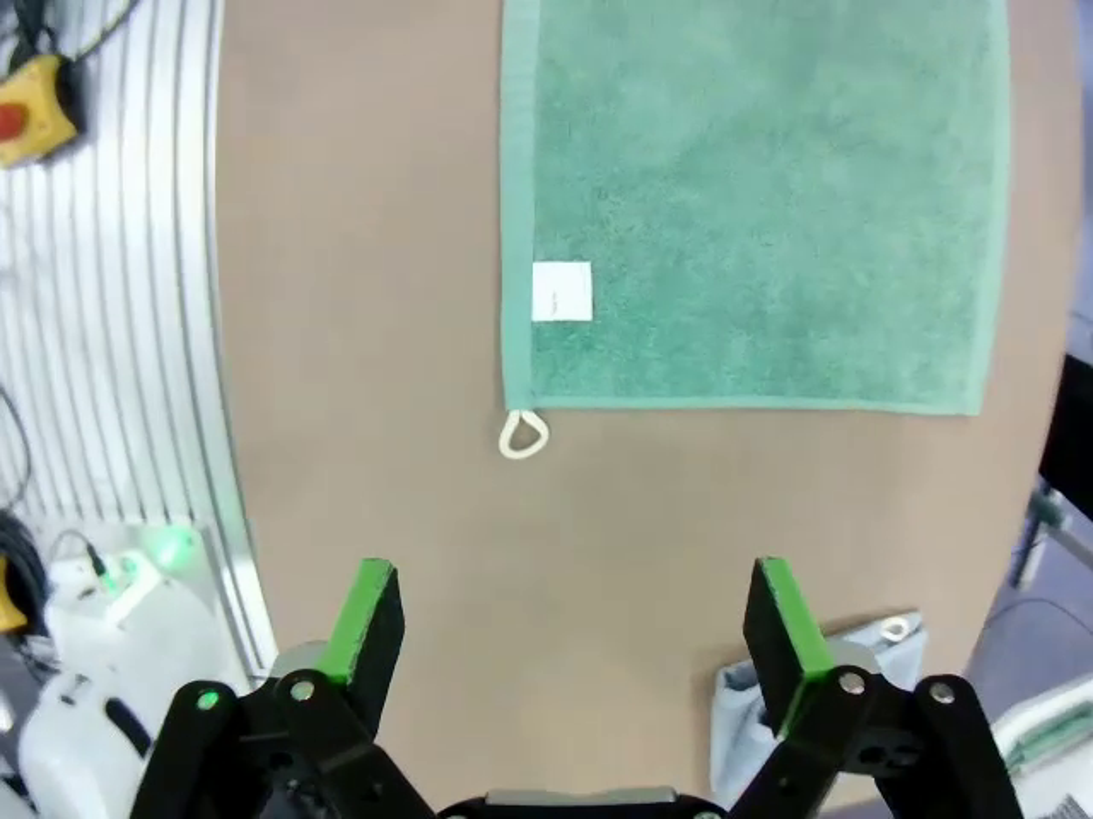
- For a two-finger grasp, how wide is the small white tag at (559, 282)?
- approx. 3.2 cm
